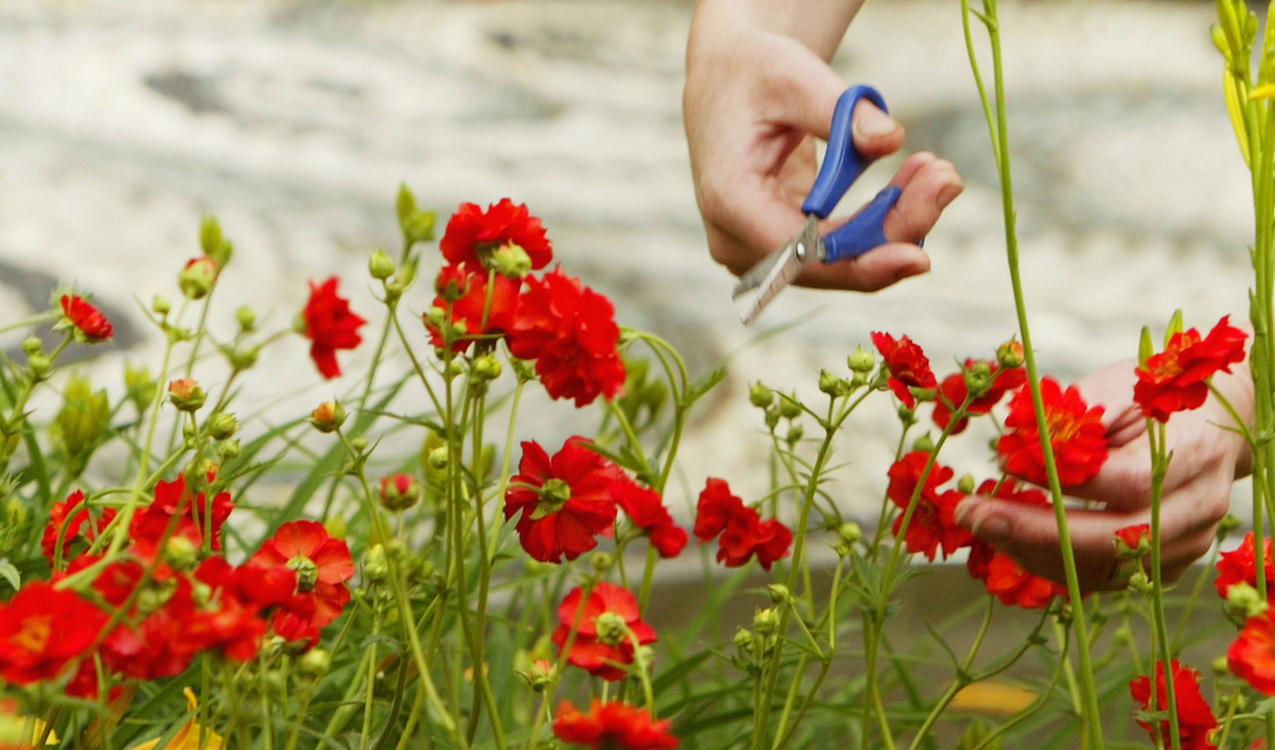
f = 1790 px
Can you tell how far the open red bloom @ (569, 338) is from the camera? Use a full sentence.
In this image, the depth of the open red bloom @ (569, 338) is roughly 69.1 centimetres.
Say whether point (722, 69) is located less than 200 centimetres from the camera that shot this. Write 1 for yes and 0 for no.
1
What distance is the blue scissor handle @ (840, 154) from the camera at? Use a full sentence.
The distance between the camera and the blue scissor handle @ (840, 154) comes out to 87.2 centimetres.
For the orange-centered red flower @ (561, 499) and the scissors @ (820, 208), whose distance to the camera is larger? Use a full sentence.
Depth comparison of the orange-centered red flower @ (561, 499) and the scissors @ (820, 208): the farther is the scissors.
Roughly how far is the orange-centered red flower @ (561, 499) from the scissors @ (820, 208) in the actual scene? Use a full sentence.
The actual distance between the orange-centered red flower @ (561, 499) and the scissors @ (820, 208) is close to 23.1 centimetres.
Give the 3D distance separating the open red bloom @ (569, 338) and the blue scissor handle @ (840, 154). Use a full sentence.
In the real scene, the open red bloom @ (569, 338) and the blue scissor handle @ (840, 154) are separated by 23.9 centimetres, point to point.
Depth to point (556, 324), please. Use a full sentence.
As far as I can tell, point (556, 324) is 69.3 centimetres from the camera.
